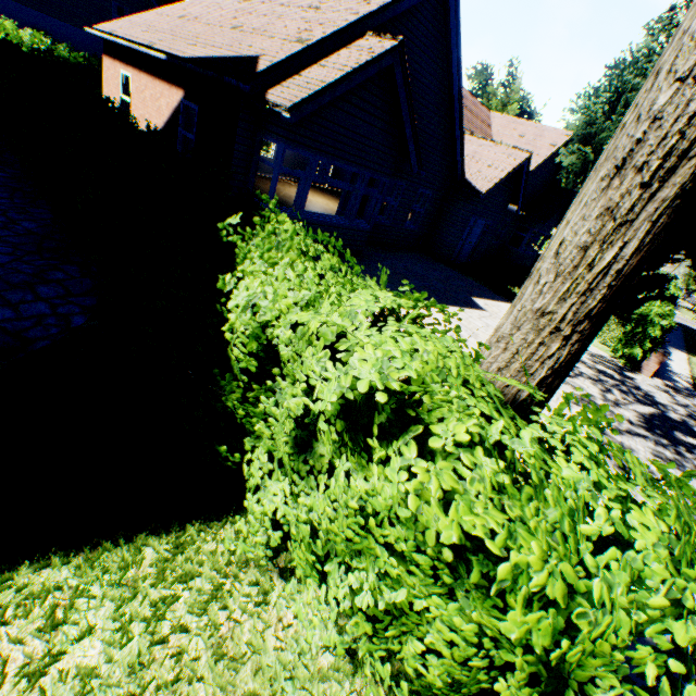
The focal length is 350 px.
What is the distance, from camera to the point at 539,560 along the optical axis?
1.17m

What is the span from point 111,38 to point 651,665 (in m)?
17.4

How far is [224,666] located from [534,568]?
7.16ft

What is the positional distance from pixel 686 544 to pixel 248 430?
2.69 meters

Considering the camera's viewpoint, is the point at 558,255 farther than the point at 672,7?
No

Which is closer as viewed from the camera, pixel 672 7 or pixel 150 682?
pixel 150 682

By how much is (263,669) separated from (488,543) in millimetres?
2079

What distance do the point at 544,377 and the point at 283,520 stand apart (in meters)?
2.11

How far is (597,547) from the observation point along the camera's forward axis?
224 cm

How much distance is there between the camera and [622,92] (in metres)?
15.8

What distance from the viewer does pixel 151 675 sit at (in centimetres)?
212

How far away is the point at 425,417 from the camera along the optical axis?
1675 millimetres

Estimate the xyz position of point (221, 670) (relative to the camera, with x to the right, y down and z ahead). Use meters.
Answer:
(-0.82, 2.08, 2.25)

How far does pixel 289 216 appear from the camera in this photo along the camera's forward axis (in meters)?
9.27

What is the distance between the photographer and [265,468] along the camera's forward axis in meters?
2.78

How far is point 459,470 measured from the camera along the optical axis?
157 centimetres

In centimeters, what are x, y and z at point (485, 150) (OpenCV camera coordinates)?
(624, -895, 1578)

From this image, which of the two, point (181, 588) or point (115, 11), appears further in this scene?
point (115, 11)

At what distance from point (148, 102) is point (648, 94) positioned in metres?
14.0

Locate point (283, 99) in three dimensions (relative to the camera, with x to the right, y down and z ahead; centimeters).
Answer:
(-135, -517, 724)

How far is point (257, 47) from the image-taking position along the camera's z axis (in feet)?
27.3

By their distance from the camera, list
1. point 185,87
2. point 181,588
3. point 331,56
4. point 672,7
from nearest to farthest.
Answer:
point 181,588 → point 331,56 → point 185,87 → point 672,7

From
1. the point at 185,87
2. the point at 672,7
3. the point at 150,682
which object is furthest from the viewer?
the point at 672,7
